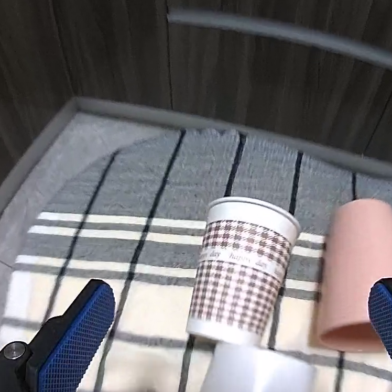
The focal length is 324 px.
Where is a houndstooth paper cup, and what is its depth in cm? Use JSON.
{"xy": [241, 275], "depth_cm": 19.7}
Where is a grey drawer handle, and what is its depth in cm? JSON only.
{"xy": [285, 33], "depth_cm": 68.4}
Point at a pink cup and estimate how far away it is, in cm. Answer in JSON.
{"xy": [362, 270], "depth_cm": 19.6}
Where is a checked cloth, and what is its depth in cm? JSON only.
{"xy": [133, 251], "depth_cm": 26.1}
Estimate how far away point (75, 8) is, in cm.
72.6
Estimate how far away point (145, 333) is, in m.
0.219
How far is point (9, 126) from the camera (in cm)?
72.4
